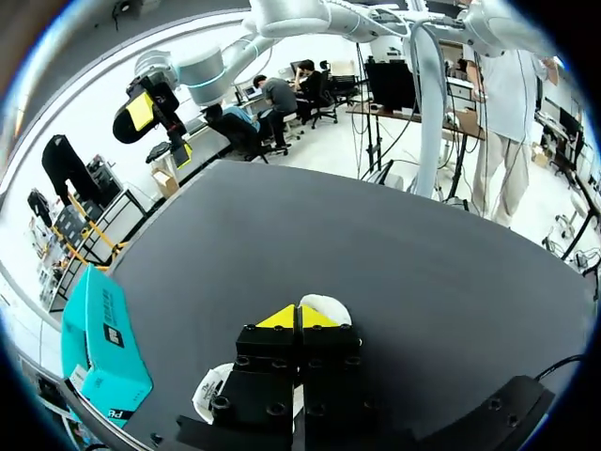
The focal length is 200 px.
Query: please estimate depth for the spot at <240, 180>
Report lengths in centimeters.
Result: 65.0 cm
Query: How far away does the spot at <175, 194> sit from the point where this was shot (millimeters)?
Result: 781 mm
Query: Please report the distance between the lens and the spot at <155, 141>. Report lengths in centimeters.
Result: 207.4 cm
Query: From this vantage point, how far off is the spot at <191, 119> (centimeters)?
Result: 231.3 cm
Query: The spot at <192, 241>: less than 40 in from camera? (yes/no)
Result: yes
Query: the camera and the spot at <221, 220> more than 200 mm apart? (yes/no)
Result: yes
